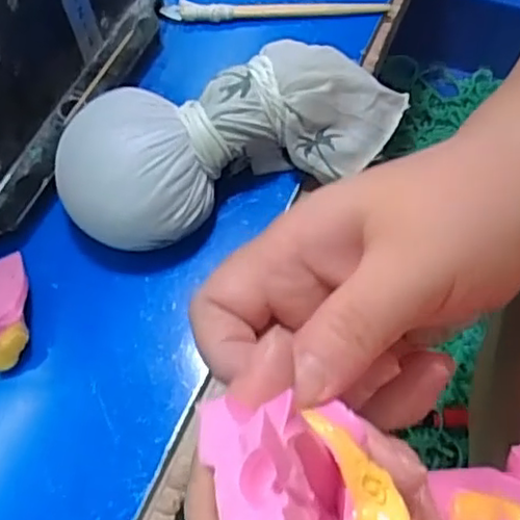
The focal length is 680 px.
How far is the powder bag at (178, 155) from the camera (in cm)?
28.0
